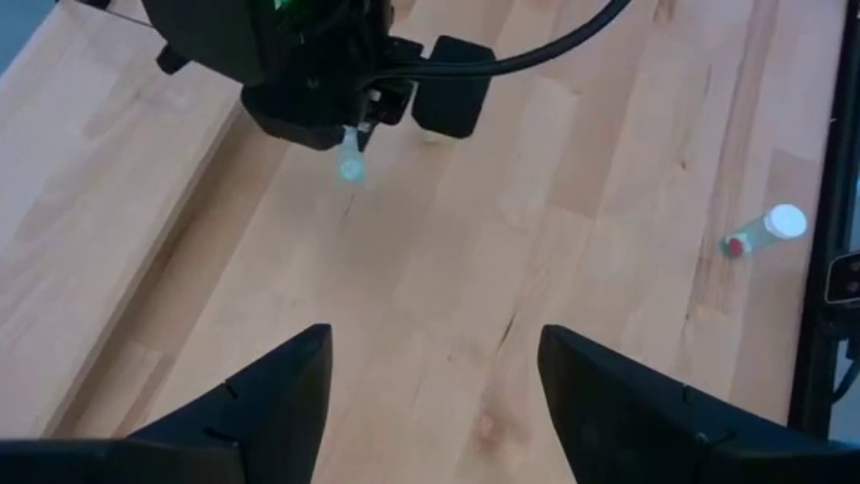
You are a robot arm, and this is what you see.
Please find the distance between the white cap at 786,221 and the gripper's fingertips.
I estimate 38.9 centimeters.

